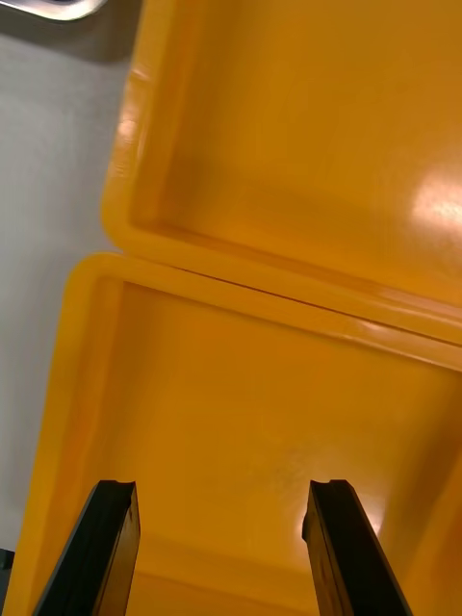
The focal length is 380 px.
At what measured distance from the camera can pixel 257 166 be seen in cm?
26.9

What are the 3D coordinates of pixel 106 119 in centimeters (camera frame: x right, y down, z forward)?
(-8.1, -13.1, 26.4)

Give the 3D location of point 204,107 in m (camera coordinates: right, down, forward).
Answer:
(-0.013, -0.138, 0.261)

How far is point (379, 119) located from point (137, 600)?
1.396 feet

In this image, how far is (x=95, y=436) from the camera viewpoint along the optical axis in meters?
0.31

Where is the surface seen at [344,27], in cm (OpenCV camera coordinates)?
(8.1, -18.7, 25.0)

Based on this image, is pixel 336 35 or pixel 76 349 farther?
pixel 336 35

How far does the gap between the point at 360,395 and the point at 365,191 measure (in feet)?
0.52

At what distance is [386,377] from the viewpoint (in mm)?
303

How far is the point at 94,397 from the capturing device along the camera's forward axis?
29.2cm

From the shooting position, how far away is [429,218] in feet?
0.91

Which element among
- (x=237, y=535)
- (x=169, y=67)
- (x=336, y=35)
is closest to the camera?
(x=169, y=67)

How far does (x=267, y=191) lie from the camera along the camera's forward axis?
0.27m

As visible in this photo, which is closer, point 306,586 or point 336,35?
point 336,35

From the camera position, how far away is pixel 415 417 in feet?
1.02

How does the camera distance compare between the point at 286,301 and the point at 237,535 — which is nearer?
the point at 286,301

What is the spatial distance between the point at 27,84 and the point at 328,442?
35.1 cm

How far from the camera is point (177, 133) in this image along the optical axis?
0.26m

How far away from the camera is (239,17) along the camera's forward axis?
0.817 feet

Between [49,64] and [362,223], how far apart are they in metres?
0.24

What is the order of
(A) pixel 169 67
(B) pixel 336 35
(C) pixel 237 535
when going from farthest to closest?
(C) pixel 237 535
(B) pixel 336 35
(A) pixel 169 67

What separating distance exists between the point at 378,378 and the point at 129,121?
25.5 cm

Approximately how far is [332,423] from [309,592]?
17.0 cm
